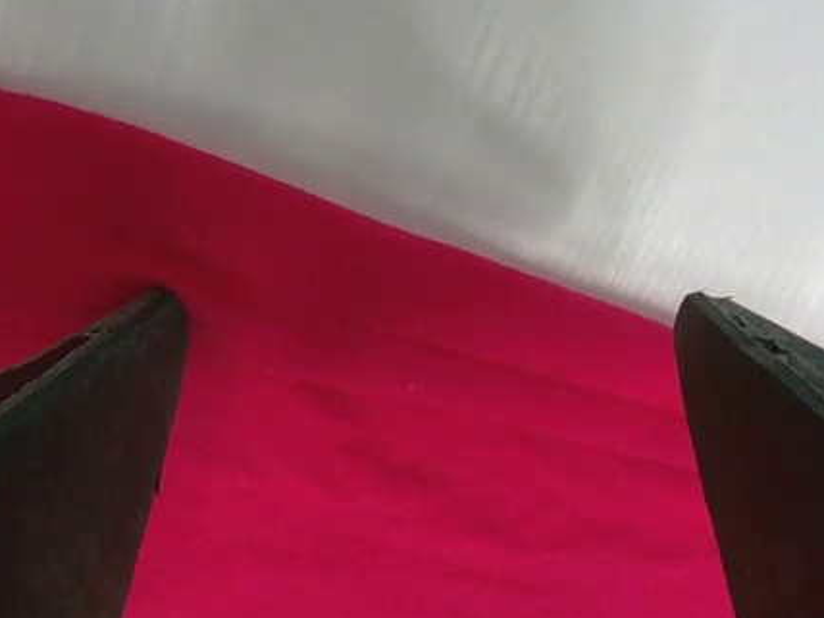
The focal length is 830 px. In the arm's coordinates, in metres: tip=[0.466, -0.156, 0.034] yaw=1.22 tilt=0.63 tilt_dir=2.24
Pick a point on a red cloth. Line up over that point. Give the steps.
Red cloth: pixel (432, 513)
Where the gripper would land: (406, 270)
Gap right in the picture ≈ 0.006 m
Gap up in the picture ≈ -0.063 m
Picture right, in the arm's axes = (cos(yaw), sin(yaw)) = (cos(1.22), sin(1.22)) = (0.344, 0.939)
Picture up, in the arm's axes = (-sin(yaw), cos(yaw)) = (-0.939, 0.344)
Move = gap right × picture right + gap up × picture up = 0.006 × (0.344, 0.939) + (-0.063) × (-0.939, 0.344) = (0.061, -0.016) m
Target = tip + move = (0.466, -0.156) + (0.061, -0.016) = (0.527, -0.172) m
Length of the move = √(0.061² + (-0.016)²) = 0.063 m
Lined up before moving (within 0.02 m)? 0.063 ≥ 0.02, so no
